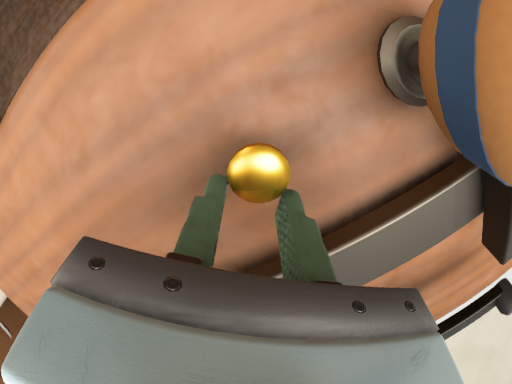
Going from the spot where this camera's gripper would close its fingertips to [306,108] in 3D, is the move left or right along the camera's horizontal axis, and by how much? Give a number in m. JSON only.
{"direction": "right", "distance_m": 0.037}

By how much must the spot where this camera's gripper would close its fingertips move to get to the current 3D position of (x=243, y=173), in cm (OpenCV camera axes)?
(-0.5, -1.3, -1.6)

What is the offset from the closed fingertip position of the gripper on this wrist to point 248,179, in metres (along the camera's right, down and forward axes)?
(-0.002, -0.009, -0.014)

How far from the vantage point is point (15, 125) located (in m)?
0.16

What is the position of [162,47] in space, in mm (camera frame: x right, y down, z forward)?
(-63, -97, 142)

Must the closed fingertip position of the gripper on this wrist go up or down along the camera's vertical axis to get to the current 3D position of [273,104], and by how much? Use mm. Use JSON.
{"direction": "up", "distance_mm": 61}

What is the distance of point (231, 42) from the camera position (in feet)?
0.47

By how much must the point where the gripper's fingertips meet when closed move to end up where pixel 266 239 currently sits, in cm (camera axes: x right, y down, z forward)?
(1.1, 3.9, 6.3)

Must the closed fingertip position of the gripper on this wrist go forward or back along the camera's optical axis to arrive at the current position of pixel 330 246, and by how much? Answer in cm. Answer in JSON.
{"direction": "forward", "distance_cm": 3.3}

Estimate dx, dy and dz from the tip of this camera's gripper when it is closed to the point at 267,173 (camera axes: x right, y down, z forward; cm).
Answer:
(0.8, -1.3, -1.6)

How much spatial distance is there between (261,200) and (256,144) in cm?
3.3

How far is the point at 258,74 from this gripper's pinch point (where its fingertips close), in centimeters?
8.0

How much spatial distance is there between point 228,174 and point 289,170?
0.03 meters

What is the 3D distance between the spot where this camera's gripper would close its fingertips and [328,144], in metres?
0.07

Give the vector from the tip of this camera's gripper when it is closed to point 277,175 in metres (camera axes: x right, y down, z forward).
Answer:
(0.014, -0.012, -0.015)

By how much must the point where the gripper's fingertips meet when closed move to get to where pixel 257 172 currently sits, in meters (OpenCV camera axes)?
(0.003, -0.013, -0.016)

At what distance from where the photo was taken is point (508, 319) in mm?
1531

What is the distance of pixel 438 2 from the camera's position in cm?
6.3

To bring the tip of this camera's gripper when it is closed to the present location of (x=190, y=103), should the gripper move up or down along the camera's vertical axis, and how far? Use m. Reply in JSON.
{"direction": "up", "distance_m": 0.063}

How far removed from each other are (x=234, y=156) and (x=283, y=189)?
0.03 metres
